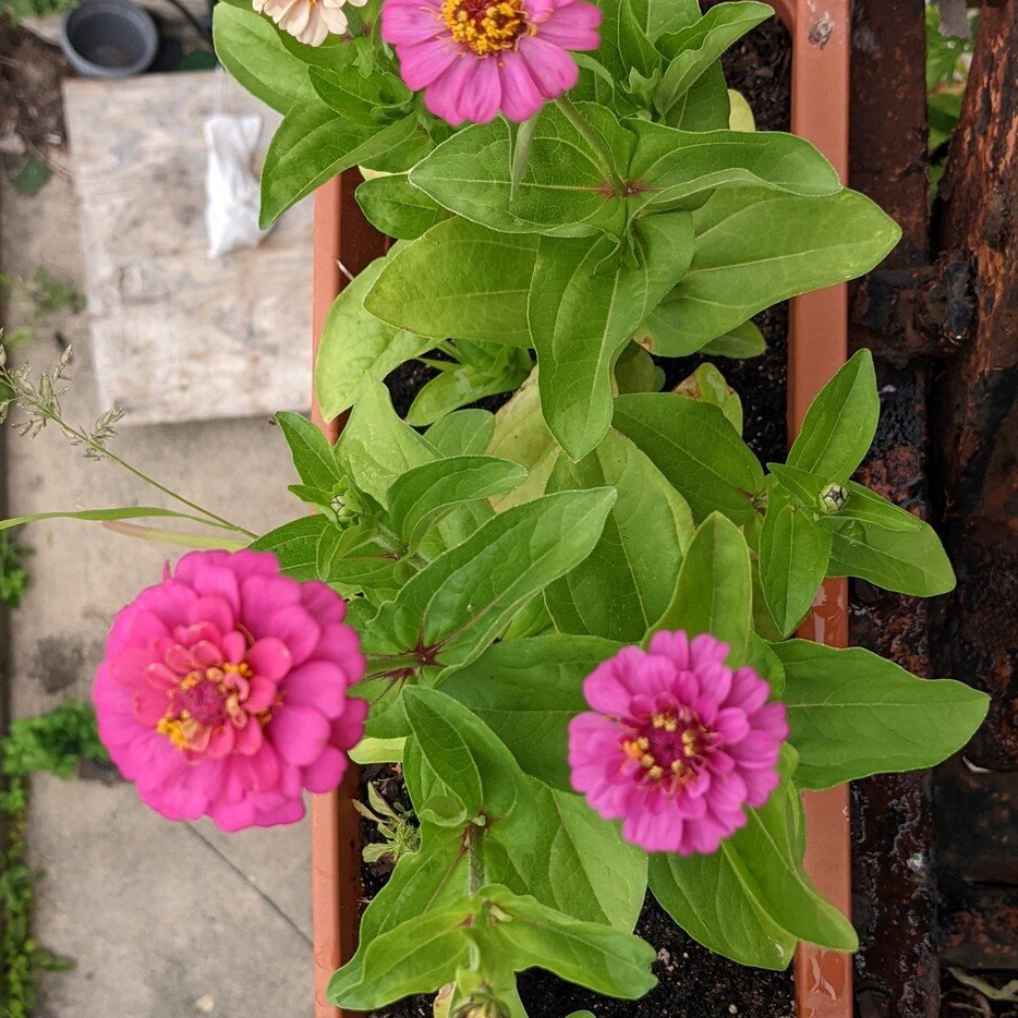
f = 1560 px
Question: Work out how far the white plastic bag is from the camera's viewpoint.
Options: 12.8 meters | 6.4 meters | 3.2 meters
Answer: 3.2 meters

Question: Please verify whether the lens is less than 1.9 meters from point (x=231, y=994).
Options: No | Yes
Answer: No

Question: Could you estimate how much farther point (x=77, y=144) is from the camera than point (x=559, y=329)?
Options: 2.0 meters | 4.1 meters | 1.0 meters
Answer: 2.0 meters

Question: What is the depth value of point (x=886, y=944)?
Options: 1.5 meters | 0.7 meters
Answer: 1.5 meters

